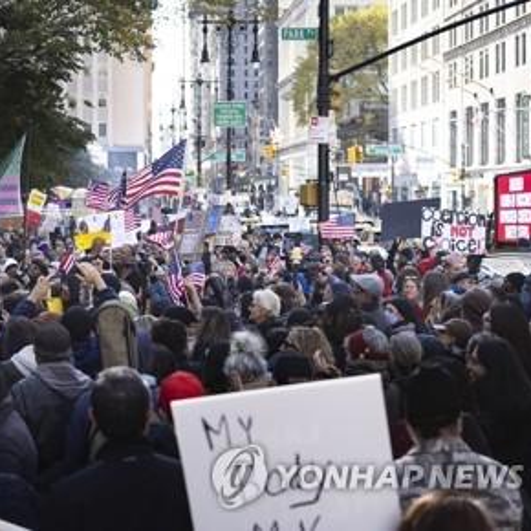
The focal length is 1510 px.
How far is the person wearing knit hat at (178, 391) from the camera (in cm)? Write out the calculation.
Edges: (159, 410), (199, 377)
True span ≈ 25.8 cm
Span in the image = √((199 − 159)² + (410 − 377)²) = 52 px
Depth = focal length × true span ÷ span in the image = 1510 × 25.8 ÷ 52 = 749.2 cm
